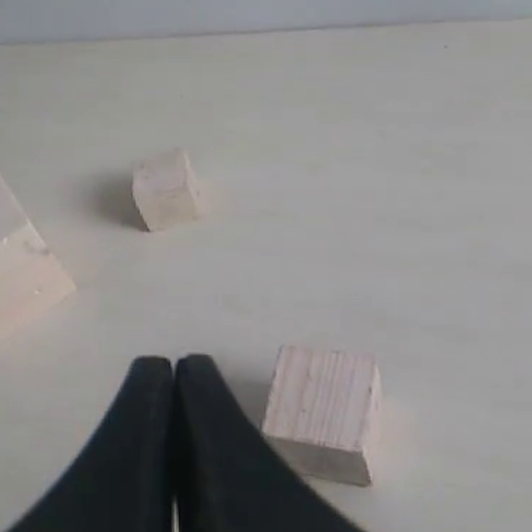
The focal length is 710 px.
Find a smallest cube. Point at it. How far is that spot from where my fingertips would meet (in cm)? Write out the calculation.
Where the fingertips would meet: at (174, 410), depth ≈ 12.0 cm
Smallest cube: at (165, 189), depth ≈ 48.9 cm
Ahead = object depth − fingertip depth = 48.9 − 12.0 = 36.9 cm
Right of the fingertips ≈ -0.1 cm
Down from the fingertips ≈ -4.8 cm
Distance = √(ahead² + right² + down²) = √(36.9² + (-0.1)² + (-4.8)²) = 37.2 cm
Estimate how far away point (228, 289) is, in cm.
46.8
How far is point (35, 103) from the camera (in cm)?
66.7
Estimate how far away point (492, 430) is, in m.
0.367
